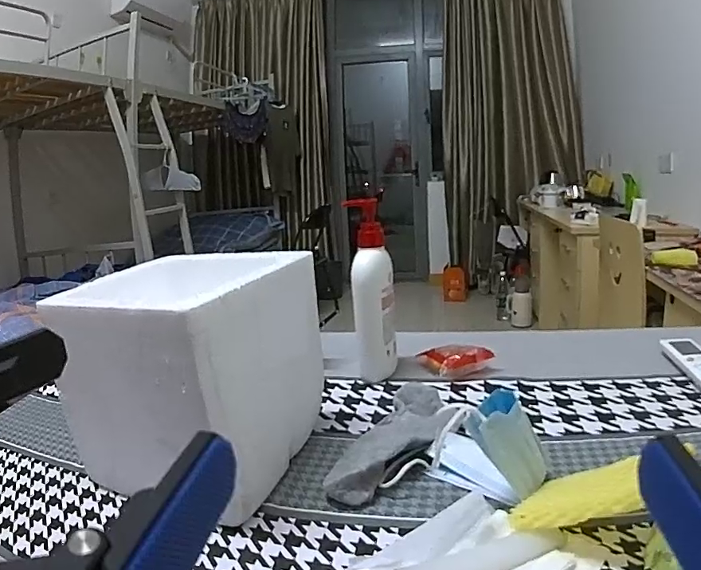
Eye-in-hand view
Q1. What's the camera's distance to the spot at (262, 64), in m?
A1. Along the camera's viewing axis, the spot at (262, 64) is 3.95 metres out.

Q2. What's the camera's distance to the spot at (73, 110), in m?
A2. Along the camera's viewing axis, the spot at (73, 110) is 2.21 metres out.

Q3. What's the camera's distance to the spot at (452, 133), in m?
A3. Along the camera's viewing axis, the spot at (452, 133) is 3.76 metres out.

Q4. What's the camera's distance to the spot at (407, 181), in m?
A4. Along the camera's viewing axis, the spot at (407, 181) is 4.11 metres out.

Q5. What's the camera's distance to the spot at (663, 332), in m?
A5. Along the camera's viewing axis, the spot at (663, 332) is 0.59 metres out.

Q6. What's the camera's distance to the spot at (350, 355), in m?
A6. Along the camera's viewing axis, the spot at (350, 355) is 0.63 metres out.

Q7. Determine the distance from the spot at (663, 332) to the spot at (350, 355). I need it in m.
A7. distance from the spot at (663, 332) to the spot at (350, 355) is roughly 0.44 metres

